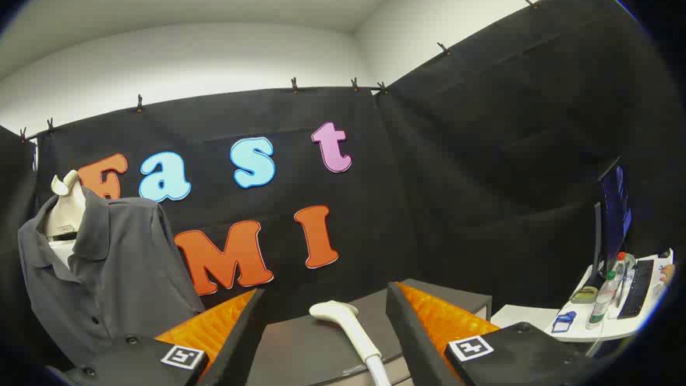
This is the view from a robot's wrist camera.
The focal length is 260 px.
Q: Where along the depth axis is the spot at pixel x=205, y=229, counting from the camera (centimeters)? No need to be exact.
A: About 101 cm
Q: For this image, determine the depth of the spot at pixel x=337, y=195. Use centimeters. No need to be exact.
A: About 138 cm
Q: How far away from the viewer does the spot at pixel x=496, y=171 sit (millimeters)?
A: About 1074 mm
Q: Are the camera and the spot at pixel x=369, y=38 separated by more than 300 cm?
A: Nope
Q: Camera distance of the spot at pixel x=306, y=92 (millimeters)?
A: About 1476 mm
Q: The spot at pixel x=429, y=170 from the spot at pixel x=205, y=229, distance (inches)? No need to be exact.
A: About 48 in
